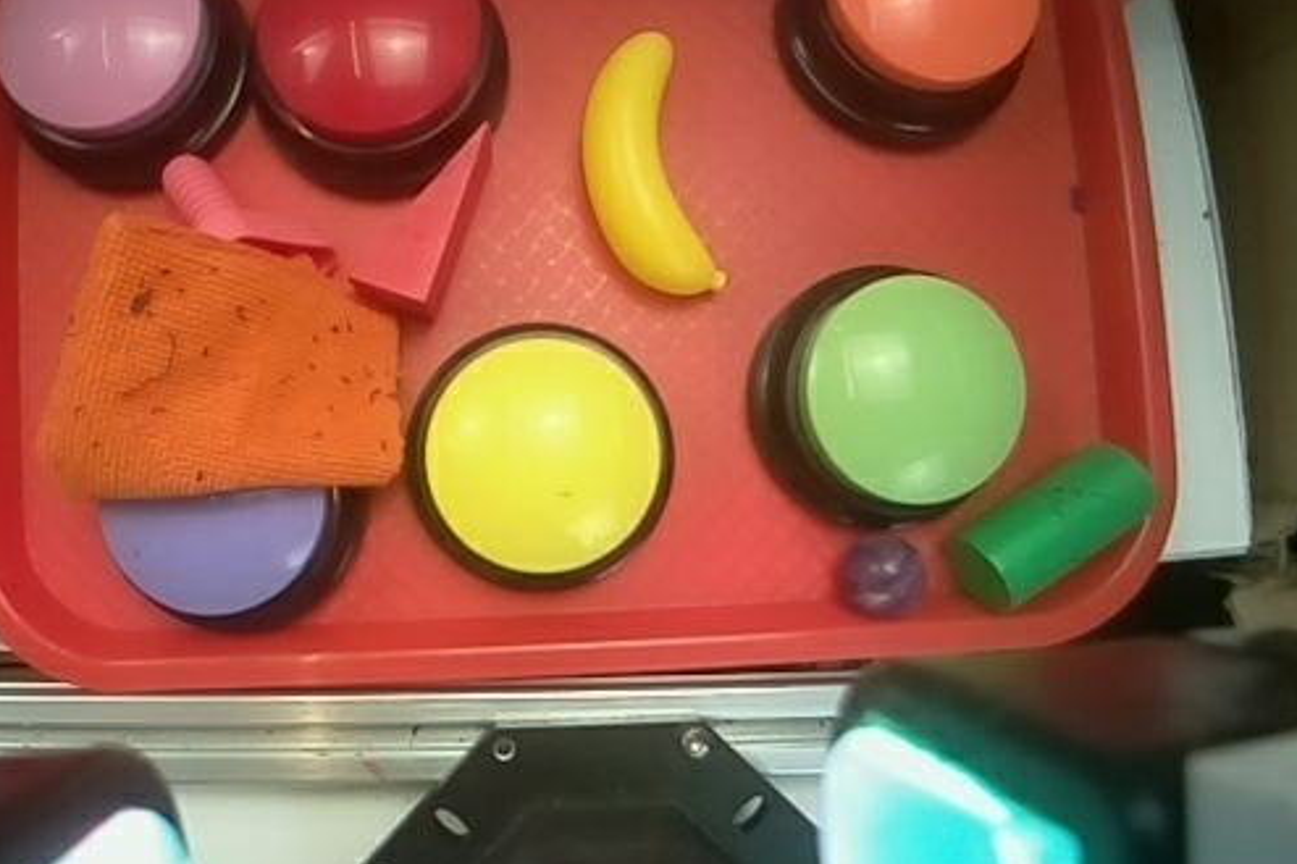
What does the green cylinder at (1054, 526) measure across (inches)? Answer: 1.2
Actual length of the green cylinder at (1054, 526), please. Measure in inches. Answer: 2.9
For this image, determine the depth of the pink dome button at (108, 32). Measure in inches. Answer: 10.6
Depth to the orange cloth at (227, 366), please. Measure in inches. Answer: 9.3
